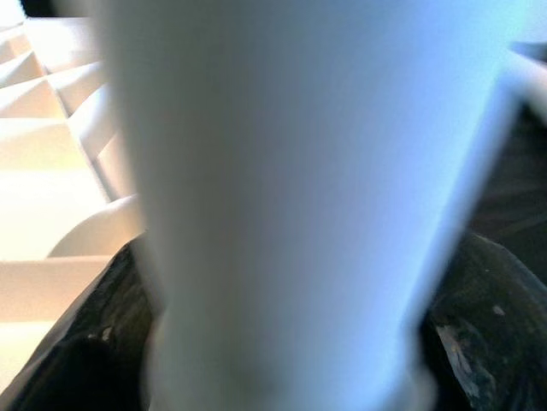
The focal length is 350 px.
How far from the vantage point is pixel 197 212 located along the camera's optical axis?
0.067 m

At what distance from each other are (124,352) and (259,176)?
40mm

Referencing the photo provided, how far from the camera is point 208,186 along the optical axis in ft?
0.217

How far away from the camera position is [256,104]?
0.206 ft

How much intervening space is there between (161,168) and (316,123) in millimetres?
39

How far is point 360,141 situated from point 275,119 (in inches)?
0.63

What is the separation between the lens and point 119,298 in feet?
0.205

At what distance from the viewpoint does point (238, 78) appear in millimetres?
60

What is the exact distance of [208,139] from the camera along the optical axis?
69 millimetres

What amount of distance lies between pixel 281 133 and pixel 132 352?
0.049 m

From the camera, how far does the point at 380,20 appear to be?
5.3 cm

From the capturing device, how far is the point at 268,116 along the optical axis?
0.207 ft

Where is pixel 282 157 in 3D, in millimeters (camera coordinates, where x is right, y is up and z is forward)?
(1, 8, 63)

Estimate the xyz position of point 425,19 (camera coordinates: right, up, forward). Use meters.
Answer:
(0.029, 0.035, 0.066)

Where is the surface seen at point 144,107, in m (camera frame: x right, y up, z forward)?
(-0.030, 0.022, 0.080)

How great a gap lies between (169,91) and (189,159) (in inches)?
0.61

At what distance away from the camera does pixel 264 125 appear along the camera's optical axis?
64 millimetres
